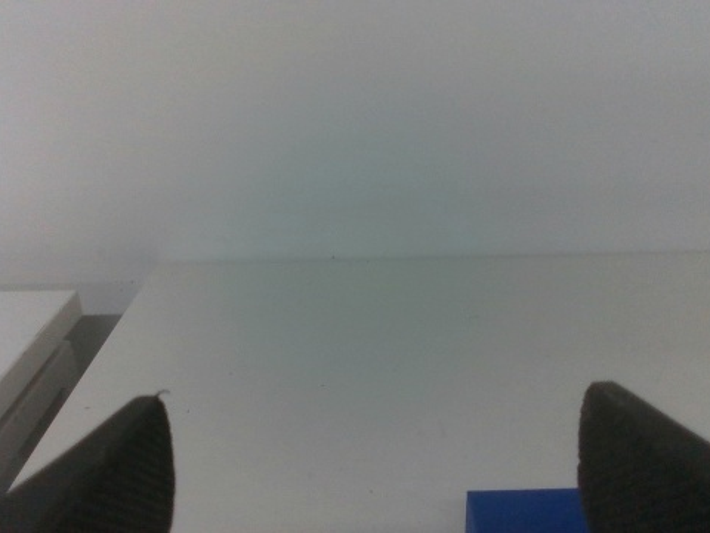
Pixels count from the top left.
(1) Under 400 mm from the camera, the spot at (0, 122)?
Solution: no
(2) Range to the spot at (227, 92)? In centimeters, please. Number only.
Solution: 59
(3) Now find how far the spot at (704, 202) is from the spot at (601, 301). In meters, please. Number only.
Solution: 0.16
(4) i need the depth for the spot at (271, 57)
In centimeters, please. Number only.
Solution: 57
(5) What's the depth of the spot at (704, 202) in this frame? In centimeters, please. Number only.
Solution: 62
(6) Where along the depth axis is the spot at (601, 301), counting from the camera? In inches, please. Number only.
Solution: 22
